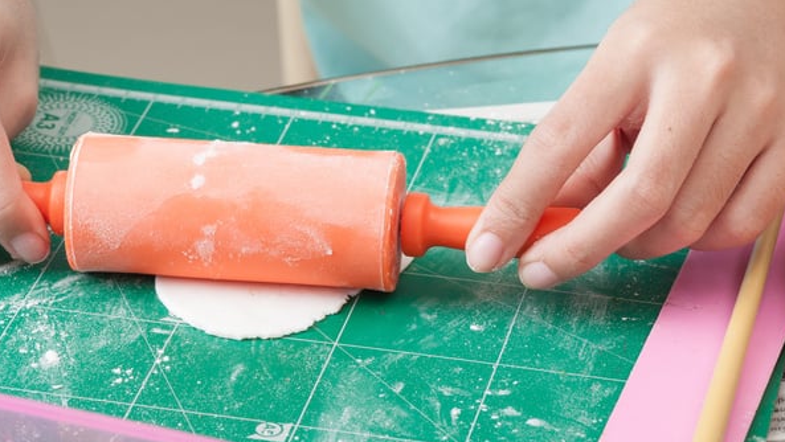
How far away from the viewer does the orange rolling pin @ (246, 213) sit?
The orange rolling pin @ (246, 213) sits 59.9cm from the camera.
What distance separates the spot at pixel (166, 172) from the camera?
The estimated depth of the spot at pixel (166, 172) from the camera is 60.5cm.
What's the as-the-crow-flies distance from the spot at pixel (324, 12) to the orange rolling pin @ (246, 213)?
In the real scene, the spot at pixel (324, 12) and the orange rolling pin @ (246, 213) are separated by 23.2cm, point to point.
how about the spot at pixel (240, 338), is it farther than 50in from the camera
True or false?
False.
